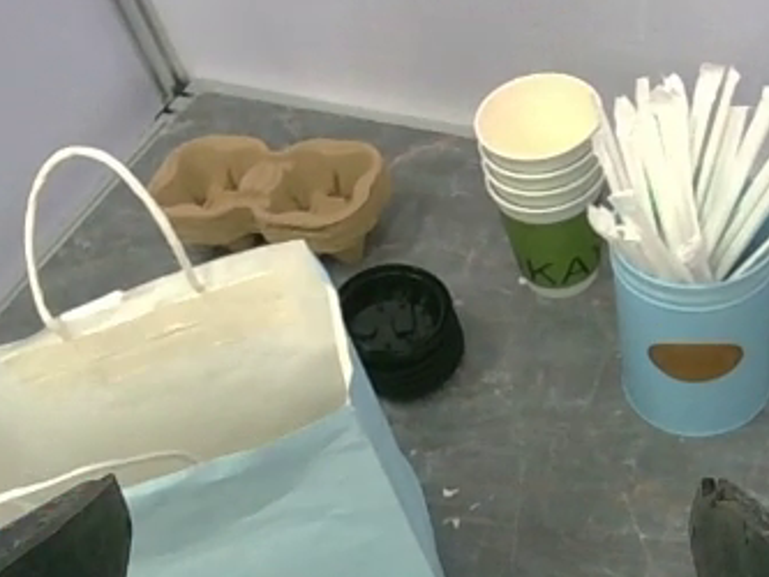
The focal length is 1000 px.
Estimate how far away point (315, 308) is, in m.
0.531
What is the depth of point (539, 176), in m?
0.680
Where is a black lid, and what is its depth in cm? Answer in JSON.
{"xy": [398, 312], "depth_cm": 75.9}
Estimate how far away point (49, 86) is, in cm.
101.7
